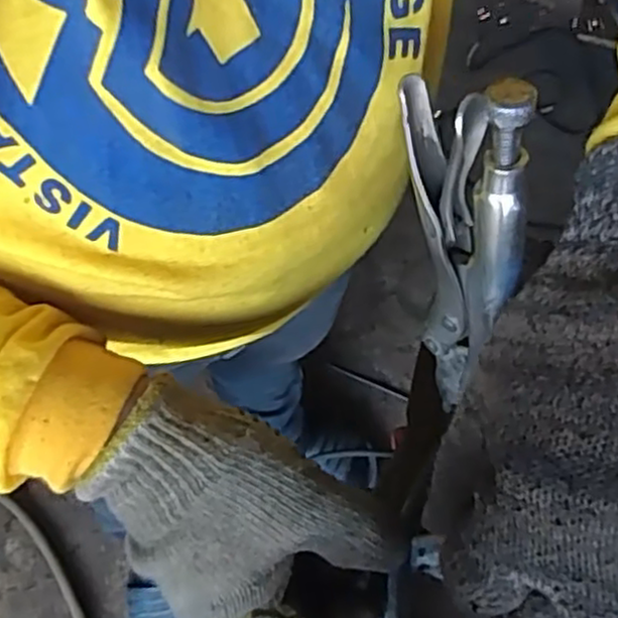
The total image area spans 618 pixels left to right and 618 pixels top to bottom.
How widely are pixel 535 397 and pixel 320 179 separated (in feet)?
0.39

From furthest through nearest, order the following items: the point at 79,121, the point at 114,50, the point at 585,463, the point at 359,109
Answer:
the point at 359,109
the point at 79,121
the point at 114,50
the point at 585,463

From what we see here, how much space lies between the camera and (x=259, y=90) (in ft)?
0.81

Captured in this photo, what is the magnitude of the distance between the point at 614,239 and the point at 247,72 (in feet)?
0.42

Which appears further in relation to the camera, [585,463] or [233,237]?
[233,237]

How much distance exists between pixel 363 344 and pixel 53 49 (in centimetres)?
107.4

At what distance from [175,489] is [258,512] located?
3.3 cm

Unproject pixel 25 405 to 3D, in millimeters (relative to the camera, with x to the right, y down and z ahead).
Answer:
(-104, 36, 265)

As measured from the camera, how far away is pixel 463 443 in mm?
247

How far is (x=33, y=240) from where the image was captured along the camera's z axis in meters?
0.26

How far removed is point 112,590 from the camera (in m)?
1.09

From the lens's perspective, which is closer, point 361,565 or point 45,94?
point 45,94

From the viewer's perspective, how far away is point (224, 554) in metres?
0.27

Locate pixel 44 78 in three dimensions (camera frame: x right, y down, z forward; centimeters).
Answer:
(-8.1, -7.0, 22.7)

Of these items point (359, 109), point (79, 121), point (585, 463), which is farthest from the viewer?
point (359, 109)

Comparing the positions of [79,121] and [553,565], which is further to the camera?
[79,121]

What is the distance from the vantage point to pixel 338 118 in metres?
0.27

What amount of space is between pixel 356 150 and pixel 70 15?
0.375ft

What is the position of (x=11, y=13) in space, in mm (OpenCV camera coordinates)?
(-84, -83, 210)

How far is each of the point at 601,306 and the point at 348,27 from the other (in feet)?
0.42

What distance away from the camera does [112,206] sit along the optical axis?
259 millimetres

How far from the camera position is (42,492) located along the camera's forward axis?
3.798 feet

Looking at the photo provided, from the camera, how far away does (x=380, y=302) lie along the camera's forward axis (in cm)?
131.2
